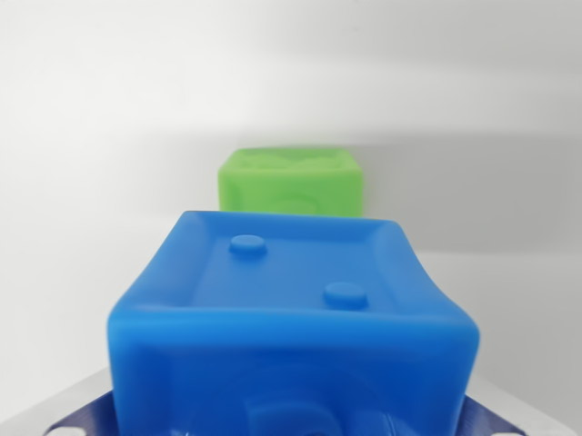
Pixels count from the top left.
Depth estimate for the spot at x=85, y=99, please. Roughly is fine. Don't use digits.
Eight inches.

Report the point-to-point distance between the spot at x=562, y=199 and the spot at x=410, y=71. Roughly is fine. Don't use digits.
Four inches.

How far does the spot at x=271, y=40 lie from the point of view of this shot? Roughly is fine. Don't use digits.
Eight inches.

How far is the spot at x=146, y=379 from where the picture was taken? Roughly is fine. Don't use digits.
Three inches.

